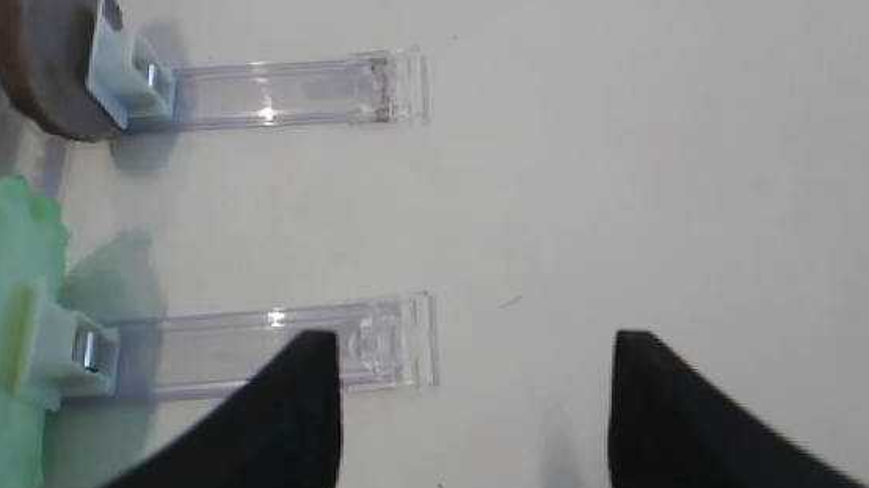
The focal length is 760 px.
Relative to my gripper, is the lettuce near 5,344 on the left or the right?
left
From the tips of the fingers, how far forward along the approach axis is the lettuce near 5,344? Use cm. Round it. Number only.
13
